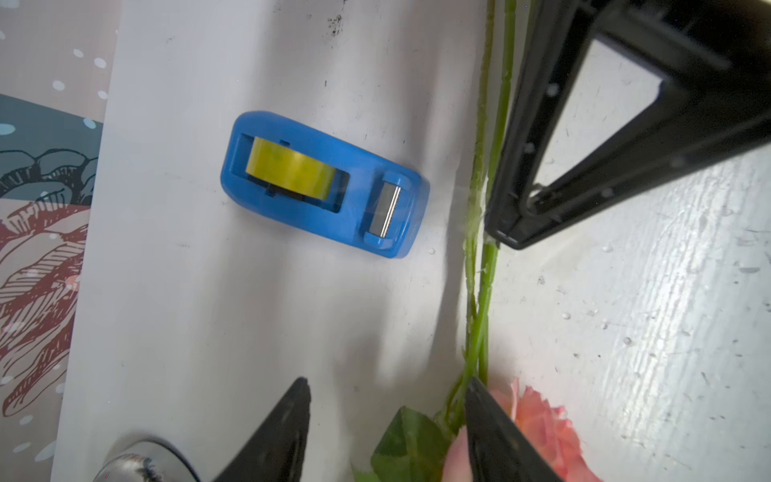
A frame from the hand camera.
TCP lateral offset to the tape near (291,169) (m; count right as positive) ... -0.046
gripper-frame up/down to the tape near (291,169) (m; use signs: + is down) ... -0.055
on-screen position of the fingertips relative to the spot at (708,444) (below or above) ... above
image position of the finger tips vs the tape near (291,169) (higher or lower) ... lower
